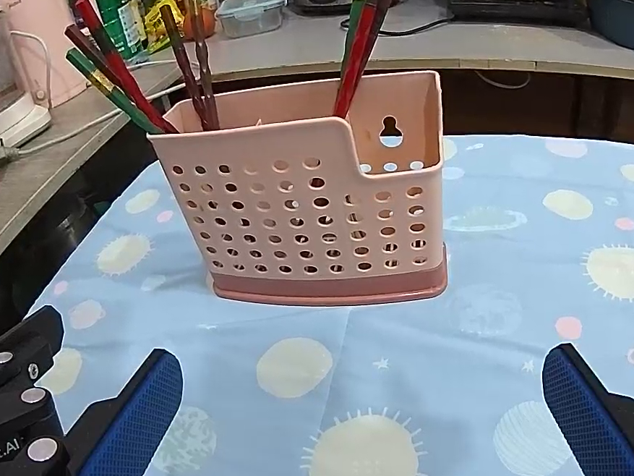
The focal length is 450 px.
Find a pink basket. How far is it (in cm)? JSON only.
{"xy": [278, 194], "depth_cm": 27.2}
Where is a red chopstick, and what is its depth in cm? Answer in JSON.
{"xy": [85, 8], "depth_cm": 19.5}
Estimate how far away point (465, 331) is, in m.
0.292
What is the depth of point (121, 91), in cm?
24.2
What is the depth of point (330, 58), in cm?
66.9
